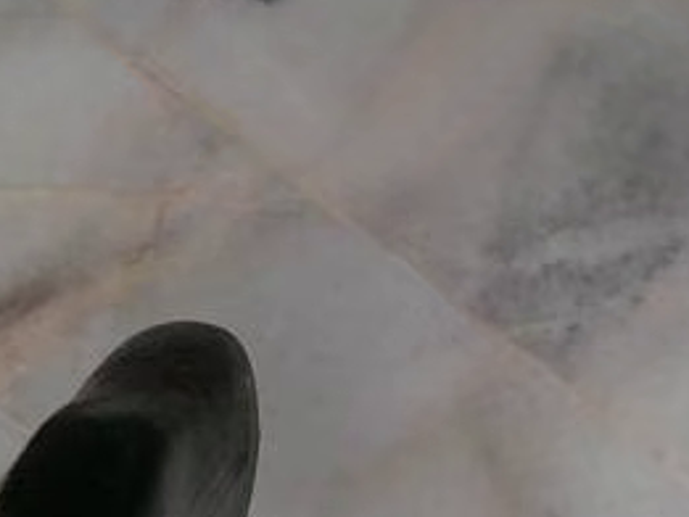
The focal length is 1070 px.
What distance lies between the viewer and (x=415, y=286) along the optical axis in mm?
682

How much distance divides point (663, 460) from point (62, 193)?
0.430 meters

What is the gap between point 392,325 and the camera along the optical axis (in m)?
0.681

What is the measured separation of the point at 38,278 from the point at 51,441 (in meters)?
0.680

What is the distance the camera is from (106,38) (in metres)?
0.748

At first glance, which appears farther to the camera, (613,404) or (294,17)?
(294,17)

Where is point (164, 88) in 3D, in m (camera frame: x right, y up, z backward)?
(-0.121, 0.114, -0.733)

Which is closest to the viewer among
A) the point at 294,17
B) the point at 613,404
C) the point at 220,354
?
the point at 220,354

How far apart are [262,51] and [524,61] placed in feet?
0.573

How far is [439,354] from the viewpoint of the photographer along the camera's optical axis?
0.672 meters

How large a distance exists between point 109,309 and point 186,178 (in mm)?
101

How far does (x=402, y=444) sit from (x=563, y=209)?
18.0cm

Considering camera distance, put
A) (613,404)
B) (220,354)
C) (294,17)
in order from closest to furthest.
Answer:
(220,354) → (613,404) → (294,17)

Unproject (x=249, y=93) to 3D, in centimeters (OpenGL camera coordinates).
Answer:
(-6.3, 10.9, -72.3)

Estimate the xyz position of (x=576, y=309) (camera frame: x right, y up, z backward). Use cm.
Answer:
(14.6, -3.3, -66.2)

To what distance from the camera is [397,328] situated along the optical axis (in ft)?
2.230

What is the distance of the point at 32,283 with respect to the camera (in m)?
0.728

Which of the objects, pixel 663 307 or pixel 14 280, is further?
pixel 14 280

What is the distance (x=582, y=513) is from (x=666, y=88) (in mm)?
274

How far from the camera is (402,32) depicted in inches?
28.01

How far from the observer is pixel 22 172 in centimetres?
74.2

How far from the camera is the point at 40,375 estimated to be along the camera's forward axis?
71.6 centimetres
